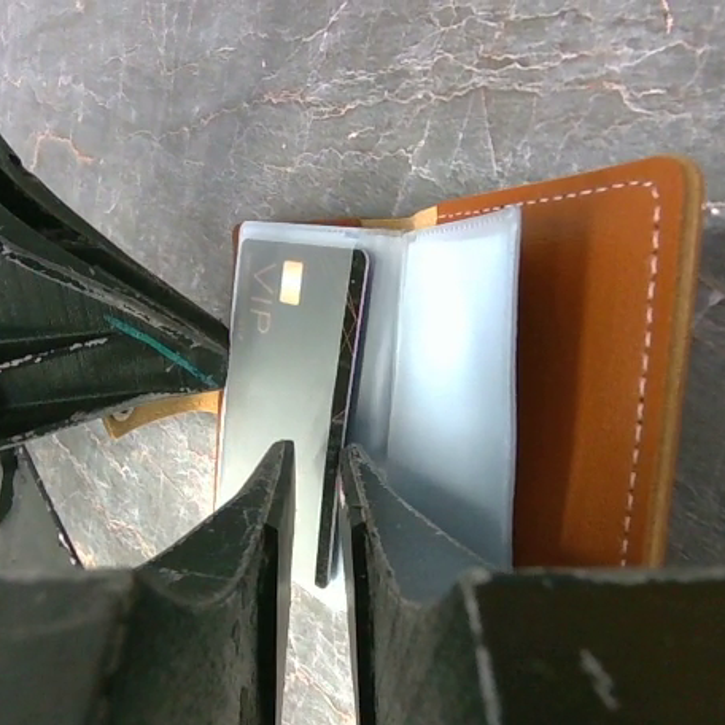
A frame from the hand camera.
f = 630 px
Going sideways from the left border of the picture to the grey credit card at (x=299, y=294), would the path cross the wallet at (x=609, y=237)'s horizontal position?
No
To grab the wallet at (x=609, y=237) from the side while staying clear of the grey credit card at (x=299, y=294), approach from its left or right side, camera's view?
Right
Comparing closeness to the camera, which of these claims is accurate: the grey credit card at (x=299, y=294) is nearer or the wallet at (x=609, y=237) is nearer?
The wallet is nearer
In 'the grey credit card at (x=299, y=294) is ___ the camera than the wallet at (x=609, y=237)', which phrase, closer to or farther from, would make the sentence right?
Farther from
